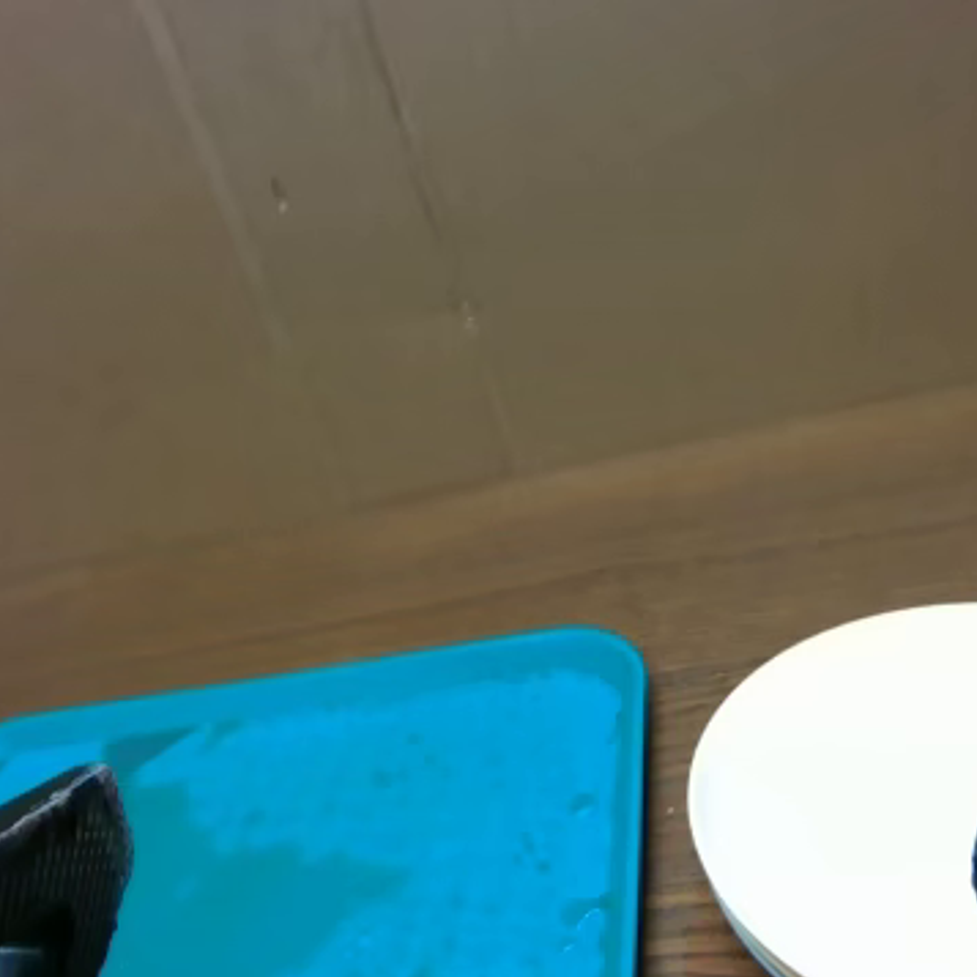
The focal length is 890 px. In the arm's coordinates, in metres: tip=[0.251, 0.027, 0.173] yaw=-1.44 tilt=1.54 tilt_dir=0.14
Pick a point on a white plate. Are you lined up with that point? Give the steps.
White plate: pixel (863, 737)
Going straight down, the gripper lands: below the picture
Offset right in the picture ~ 0.068 m
Offset up in the picture ~ 0.183 m
Picture right, in the arm's axes = (cos(yaw), sin(yaw)) = (cos(-1.44), sin(-1.44)) = (0.130, -0.991)
Picture up, in the arm's axes = (-sin(yaw), cos(yaw)) = (0.991, 0.130)
Move = offset right * picture right + offset up * picture up = 0.068 * (0.130, -0.991) + 0.183 * (0.991, 0.130) = (0.190, -0.044) m
New position = tip + move = (0.251, 0.027) + (0.190, -0.044) = (0.441, -0.017) m
Distance to move = sqrt(0.190**2 + (-0.044)**2) = 0.195 m
Lined up (within 0.02 m)? 0.195 >= 0.02, so no
